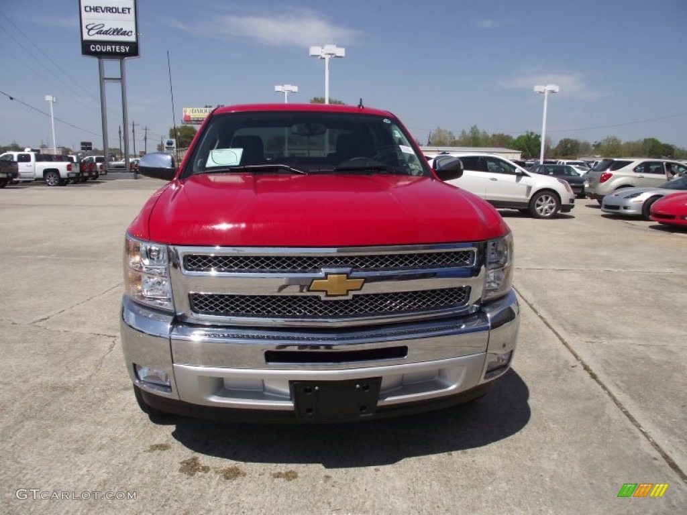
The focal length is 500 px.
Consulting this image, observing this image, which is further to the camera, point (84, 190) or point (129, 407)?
point (84, 190)

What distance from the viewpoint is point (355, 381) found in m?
2.17

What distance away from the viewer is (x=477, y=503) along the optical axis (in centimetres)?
223

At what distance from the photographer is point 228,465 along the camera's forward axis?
8.11ft

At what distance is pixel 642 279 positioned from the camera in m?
6.48

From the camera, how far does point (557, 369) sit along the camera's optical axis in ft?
12.0

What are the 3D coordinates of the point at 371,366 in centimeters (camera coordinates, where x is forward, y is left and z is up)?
(218, -12, -47)

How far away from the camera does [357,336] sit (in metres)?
2.18

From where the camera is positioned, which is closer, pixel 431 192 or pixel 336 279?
pixel 336 279

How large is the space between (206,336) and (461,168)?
2.47 meters

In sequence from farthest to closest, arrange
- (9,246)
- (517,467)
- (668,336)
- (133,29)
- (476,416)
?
(133,29)
(9,246)
(668,336)
(476,416)
(517,467)

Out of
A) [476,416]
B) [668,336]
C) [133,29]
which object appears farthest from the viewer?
[133,29]

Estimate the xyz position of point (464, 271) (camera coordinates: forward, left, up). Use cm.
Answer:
(235, -57, -7)

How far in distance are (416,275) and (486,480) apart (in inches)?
41.5

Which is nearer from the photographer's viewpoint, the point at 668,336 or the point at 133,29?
the point at 668,336

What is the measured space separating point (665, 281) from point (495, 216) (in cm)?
505

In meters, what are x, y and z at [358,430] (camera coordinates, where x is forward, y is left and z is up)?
(2.82, -0.09, -0.97)

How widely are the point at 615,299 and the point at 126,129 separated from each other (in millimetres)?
35867

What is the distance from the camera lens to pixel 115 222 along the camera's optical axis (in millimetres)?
11281

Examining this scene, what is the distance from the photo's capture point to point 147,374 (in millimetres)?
2303

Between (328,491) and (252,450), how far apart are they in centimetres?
51

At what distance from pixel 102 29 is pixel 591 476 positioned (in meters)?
40.4

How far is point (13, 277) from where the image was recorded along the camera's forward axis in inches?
240
